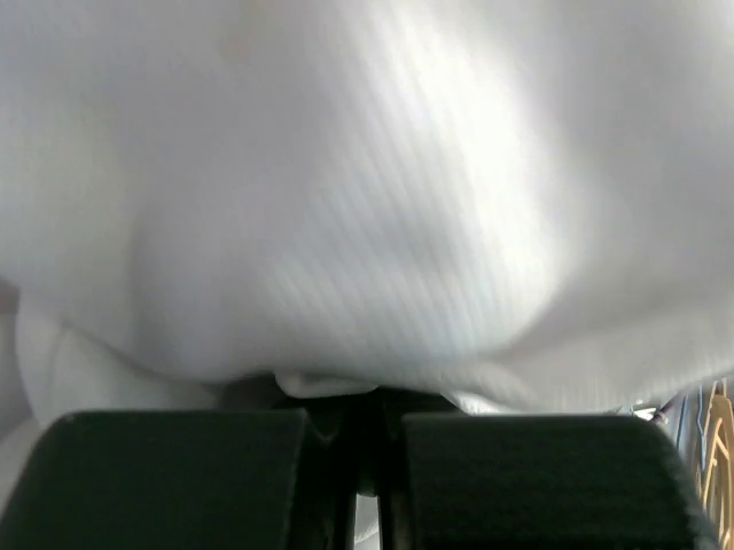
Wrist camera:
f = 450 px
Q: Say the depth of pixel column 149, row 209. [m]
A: Approx. 0.087 m.
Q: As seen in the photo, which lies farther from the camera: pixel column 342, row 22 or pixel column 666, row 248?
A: Pixel column 666, row 248.
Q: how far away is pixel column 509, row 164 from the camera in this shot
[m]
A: Approx. 0.090 m.
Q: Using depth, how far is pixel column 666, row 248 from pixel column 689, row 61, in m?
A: Approx. 0.040 m.
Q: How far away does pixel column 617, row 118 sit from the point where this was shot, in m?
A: Approx. 0.094 m.
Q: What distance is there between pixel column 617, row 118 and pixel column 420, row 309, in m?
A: Approx. 0.058 m.
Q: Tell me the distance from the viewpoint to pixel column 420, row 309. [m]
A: Approx. 0.089 m.
